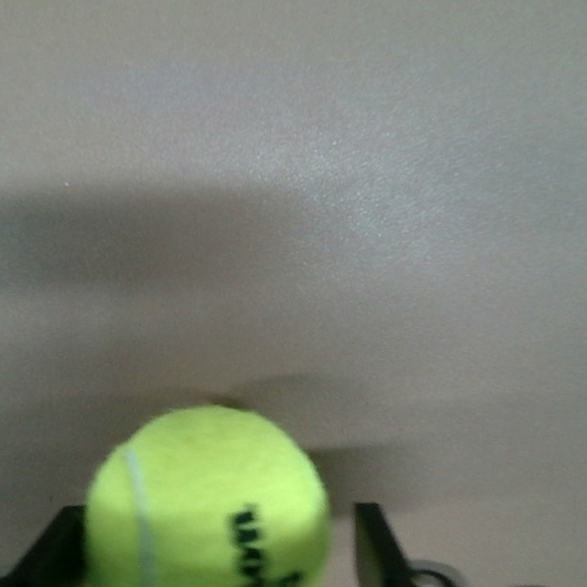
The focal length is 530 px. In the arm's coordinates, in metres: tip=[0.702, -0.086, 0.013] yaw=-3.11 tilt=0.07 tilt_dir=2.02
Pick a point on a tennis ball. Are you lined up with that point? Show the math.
Tennis ball: at (206, 515)
Going straight down, the gripper lands at: (222, 522)
Offset right in the image ≈ -0.002 m
Offset up in the image ≈ 0.026 m
Image right, in the arm's axes = (cos(yaw), sin(yaw)) = (cos(-3.11), sin(-3.11)) = (-1.000, -0.032)
Image up, in the arm's axes = (-sin(yaw), cos(yaw)) = (0.032, -1.000)
Move = offset right * image right + offset up * image up = -0.002 * (-1.000, -0.032) + 0.026 * (0.032, -1.000) = (0.003, -0.026) m
Target = tip + move = (0.702, -0.086) + (0.003, -0.026) = (0.705, -0.112) m
Length of the move = sqrt(0.003^2 + (-0.026)^2) = 0.026 m
Lined up (within 0.02 m)? 0.026 >= 0.02, so no
